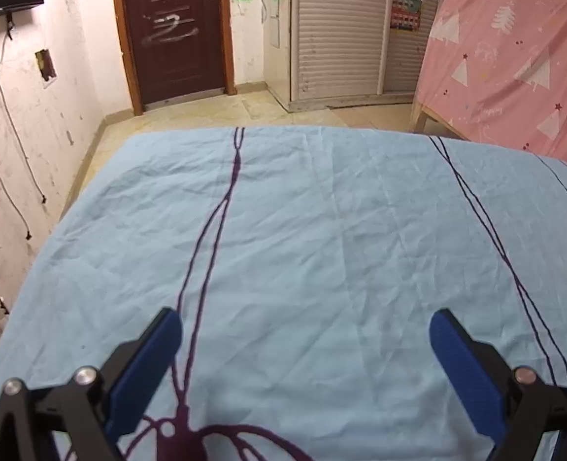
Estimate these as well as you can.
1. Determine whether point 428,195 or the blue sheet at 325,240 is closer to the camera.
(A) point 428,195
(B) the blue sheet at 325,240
(B) the blue sheet at 325,240
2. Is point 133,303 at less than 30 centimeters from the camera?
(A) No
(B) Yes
(B) Yes
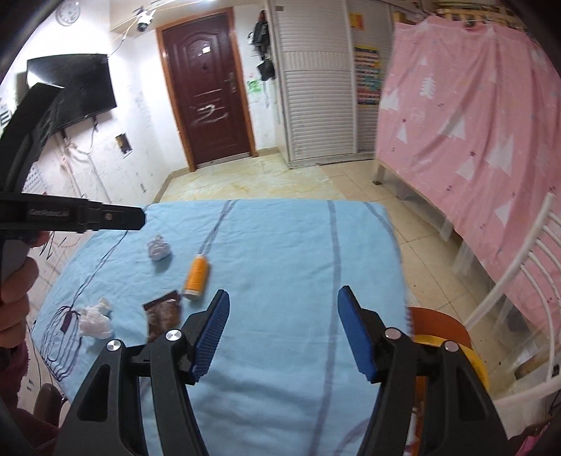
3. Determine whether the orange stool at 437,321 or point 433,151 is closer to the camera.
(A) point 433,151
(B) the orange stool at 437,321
(B) the orange stool at 437,321
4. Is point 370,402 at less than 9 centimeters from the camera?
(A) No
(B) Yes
(A) No
